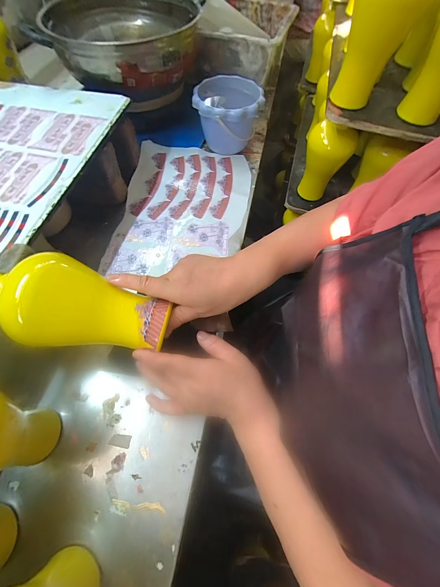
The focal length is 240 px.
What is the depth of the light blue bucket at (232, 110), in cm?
58.8
